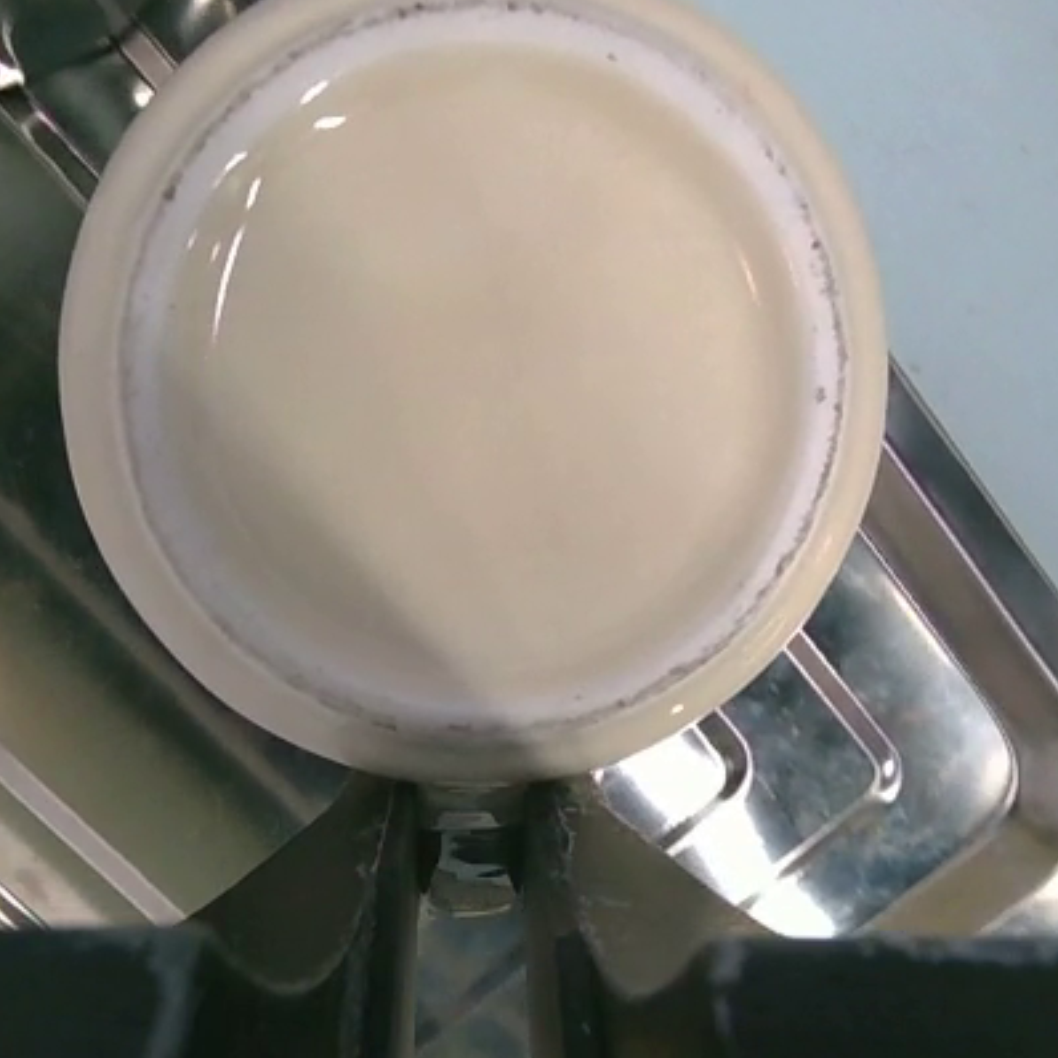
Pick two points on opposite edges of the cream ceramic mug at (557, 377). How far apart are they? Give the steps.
Physical size ≈ 8.3 cm
Endpoints: (62, 377), (883, 377)
Size in pixels = 883 − 62 = 821 px
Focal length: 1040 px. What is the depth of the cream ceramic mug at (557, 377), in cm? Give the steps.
Distance from the camera = focal length × physical size ÷ size in pixels = 1040 × 8.3 ÷ 821 = 10.5 cm
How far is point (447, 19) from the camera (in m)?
0.095
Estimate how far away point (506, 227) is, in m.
0.100
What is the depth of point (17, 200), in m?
0.173
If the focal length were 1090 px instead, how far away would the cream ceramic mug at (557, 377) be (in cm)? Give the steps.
Distance from the camera = focal length × physical size ÷ size in pixels = 1090 × 8.3 ÷ 821 = 11.0 cm
